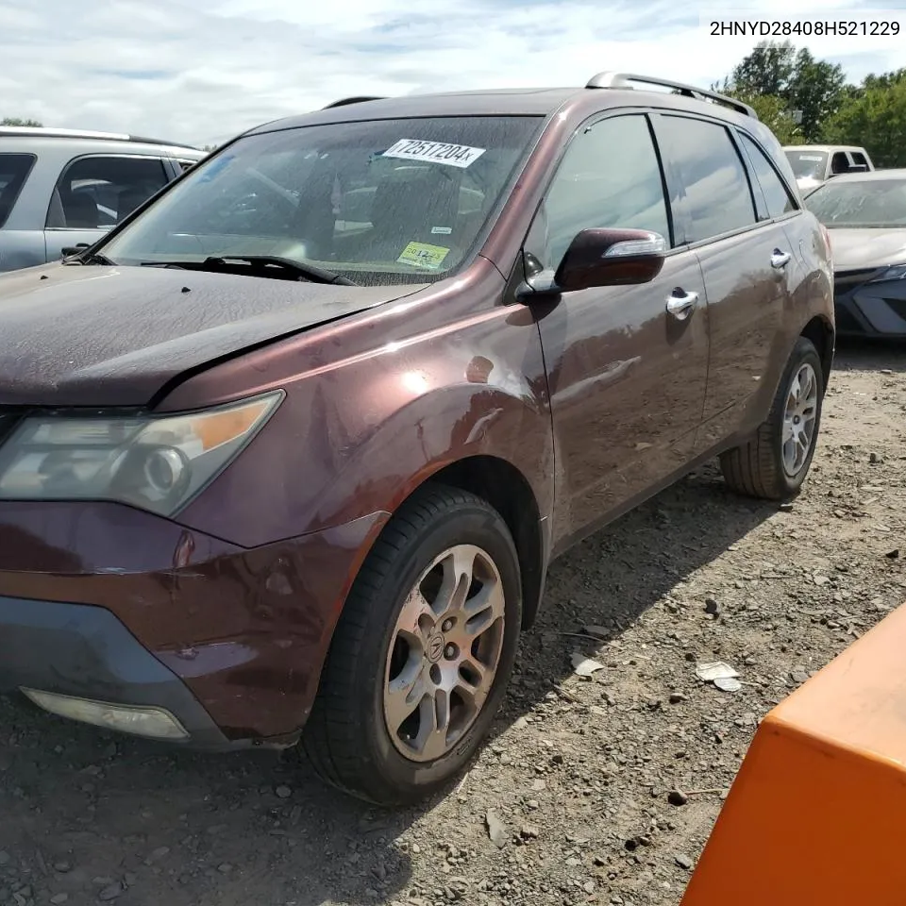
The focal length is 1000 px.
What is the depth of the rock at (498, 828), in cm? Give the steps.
Edge pixels: (490, 808), (501, 848)
True span ≈ 10.0 cm
Span in pixels = sqrt((501 - 490)^2 + (848 - 808)^2) = 41 px
Depth = focal length * true span / span in pixels = 1000 * 10.0 / 41 = 243.9 cm
